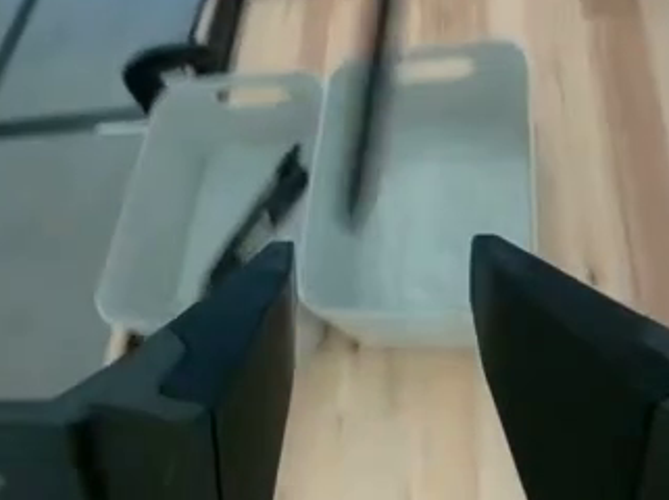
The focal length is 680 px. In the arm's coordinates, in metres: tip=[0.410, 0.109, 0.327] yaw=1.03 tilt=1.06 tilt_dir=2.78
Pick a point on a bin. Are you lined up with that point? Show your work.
Bin: pixel (426, 238)
Spot straight below the gripper: below the picture
Gap right in the picture: about -0.033 m
Gap up in the picture: about 0.197 m
Picture right, in the arm's axes = (cos(yaw), sin(yaw)) = (cos(1.03), sin(1.03)) = (0.515, 0.857)
Picture up, in the arm's axes = (-sin(yaw), cos(yaw)) = (-0.857, 0.515)
Move = gap right * picture right + gap up * picture up = -0.033 * (0.515, 0.857) + 0.197 * (-0.857, 0.515) = (-0.186, 0.073) m
New position = tip + move = (0.410, 0.109) + (-0.186, 0.073) = (0.224, 0.182) m
Length of the move = sqrt((-0.186)^2 + 0.073^2) = 0.200 m
Lined up (within 0.02 m)? 0.200 >= 0.02, so no
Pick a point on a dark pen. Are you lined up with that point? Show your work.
Dark pen: pixel (265, 211)
Spot straight below the gripper: below the picture
Gap right in the picture: about -0.152 m
Gap up in the picture: about 0.238 m
Picture right, in the arm's axes = (cos(yaw), sin(yaw)) = (cos(1.03), sin(1.03)) = (0.515, 0.857)
Picture up, in the arm's axes = (-sin(yaw), cos(yaw)) = (-0.857, 0.515)
Move = gap right * picture right + gap up * picture up = -0.152 * (0.515, 0.857) + 0.238 * (-0.857, 0.515) = (-0.282, -0.008) m
New position = tip + move = (0.410, 0.109) + (-0.282, -0.008) = (0.128, 0.101) m
Length of the move = sqrt((-0.282)^2 + (-0.008)^2) = 0.282 m
Lined up (within 0.02 m)? 0.282 >= 0.02, so no
